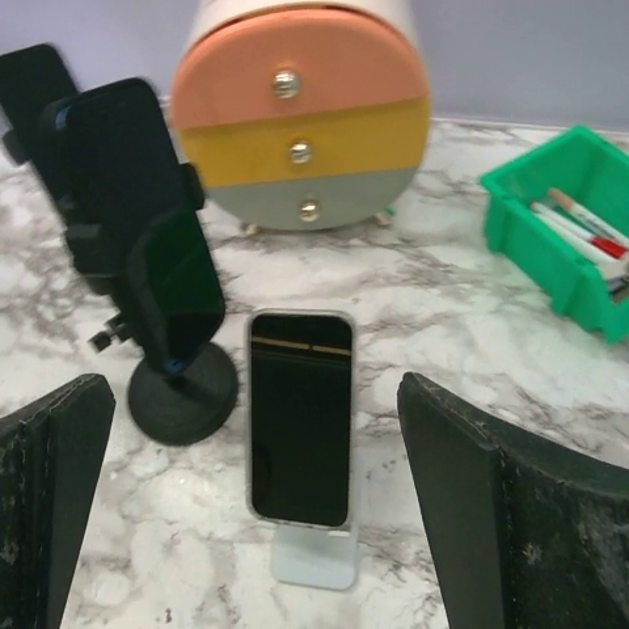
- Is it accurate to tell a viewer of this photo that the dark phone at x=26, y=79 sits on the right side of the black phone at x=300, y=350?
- no
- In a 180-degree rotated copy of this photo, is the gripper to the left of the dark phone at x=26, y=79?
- yes
